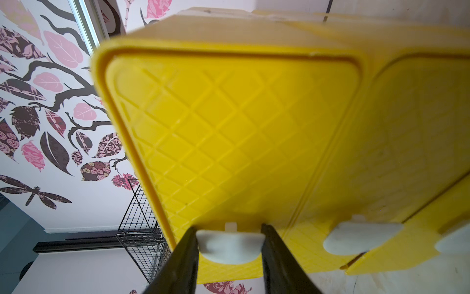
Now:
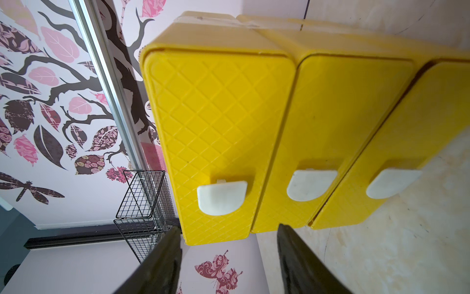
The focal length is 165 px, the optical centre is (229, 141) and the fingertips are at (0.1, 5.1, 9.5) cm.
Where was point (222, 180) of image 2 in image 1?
[232, 224]
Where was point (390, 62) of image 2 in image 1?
out of view
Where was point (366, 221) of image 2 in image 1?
[418, 268]
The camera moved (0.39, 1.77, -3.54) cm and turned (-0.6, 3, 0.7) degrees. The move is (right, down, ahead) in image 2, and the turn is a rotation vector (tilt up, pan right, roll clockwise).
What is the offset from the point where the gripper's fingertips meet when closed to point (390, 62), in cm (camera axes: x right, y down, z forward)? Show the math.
Same point in image 1: out of view, so can't triangulate
Depth by eye: about 8.7 cm
Right of the camera: about 8.5 cm
Down from the camera: about -3.9 cm
Offset = (right, down, depth) - fingertips = (8.5, -3.9, 8.7) - (0.1, 5.1, 9.5) = (8.4, -9.0, -0.8) cm
Between the fingers? no
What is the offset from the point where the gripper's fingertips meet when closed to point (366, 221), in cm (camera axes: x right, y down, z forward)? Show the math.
Same point in image 1: (418, 268)
Lens distortion: small
Corrected for the turn = (418, 268) rotated by (0.6, -3, -0.7) degrees = (399, 256)
Parallax in y = 256 - 221 = 35 px
Pixels from centre = 256 - 141 = 115 px
Depth = (focal length * move down - pixels from centre * move ahead) / parallax = (165 * 1.77 - 115 * (-3.54)) / 35 = (292.05 - (-407.1)) / 35 = 699.15 / 35 = 20.0 cm
Right of the camera: about 16.7 cm
Down from the camera: about 9.1 cm
Offset = (right, down, depth) - fingertips = (16.7, 9.1, 20.0) - (0.1, 5.1, 9.5) = (16.6, 4.0, 10.5) cm
Between the fingers? no
